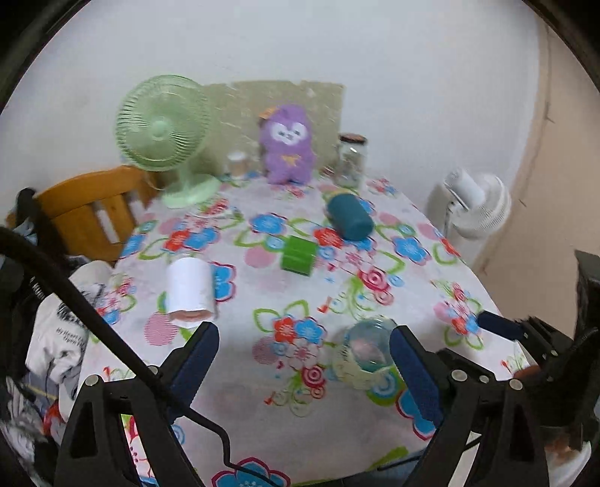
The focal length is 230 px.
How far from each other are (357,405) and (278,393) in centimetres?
9.0

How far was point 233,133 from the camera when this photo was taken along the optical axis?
564mm

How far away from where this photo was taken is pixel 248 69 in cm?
44.2

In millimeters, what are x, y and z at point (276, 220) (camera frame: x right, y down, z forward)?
(-53, -85, 469)

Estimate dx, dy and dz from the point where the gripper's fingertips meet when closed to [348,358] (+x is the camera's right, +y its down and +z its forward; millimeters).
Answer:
(44, 58, 72)

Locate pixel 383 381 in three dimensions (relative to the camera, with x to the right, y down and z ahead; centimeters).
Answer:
(9.8, 14.5, 23.8)

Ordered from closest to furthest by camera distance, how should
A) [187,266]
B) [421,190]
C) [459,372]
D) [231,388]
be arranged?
[459,372] → [231,388] → [187,266] → [421,190]

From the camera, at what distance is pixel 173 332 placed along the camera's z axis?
27.2 centimetres

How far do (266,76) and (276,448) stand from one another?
0.753 meters

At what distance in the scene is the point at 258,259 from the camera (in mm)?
384

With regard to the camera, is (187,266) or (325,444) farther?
(187,266)

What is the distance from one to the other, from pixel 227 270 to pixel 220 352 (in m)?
0.144

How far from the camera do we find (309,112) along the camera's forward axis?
56.4 cm

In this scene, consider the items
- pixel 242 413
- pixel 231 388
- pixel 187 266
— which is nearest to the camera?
pixel 242 413

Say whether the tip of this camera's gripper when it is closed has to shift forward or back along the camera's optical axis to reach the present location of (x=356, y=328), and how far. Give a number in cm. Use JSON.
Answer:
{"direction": "forward", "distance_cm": 8.4}

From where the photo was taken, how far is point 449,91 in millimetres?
535

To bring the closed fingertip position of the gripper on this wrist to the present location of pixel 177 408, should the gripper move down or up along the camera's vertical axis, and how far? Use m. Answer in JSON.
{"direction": "down", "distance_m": 0.019}

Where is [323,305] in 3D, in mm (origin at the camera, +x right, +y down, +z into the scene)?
(30, 63, 321)

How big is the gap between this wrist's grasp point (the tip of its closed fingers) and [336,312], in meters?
0.192

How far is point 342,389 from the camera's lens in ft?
0.763

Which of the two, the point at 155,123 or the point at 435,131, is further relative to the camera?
the point at 435,131

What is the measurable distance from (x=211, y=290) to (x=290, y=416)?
0.604ft

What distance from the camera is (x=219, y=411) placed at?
0.204 meters

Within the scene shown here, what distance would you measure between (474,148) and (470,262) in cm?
78.0

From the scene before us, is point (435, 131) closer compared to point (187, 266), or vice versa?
point (187, 266)

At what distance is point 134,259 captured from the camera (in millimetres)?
368

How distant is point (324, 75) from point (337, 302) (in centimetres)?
60.4
